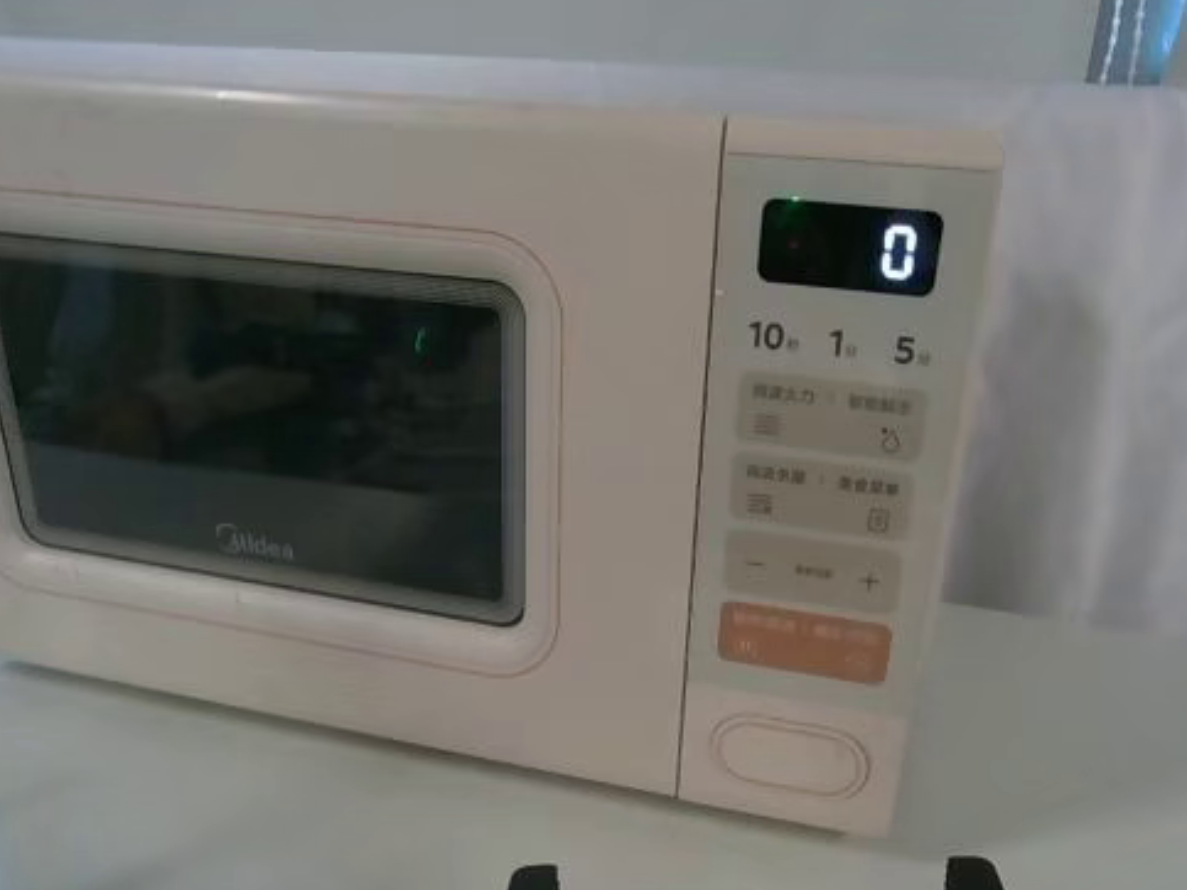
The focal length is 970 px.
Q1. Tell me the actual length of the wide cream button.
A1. roughly 2.2 inches

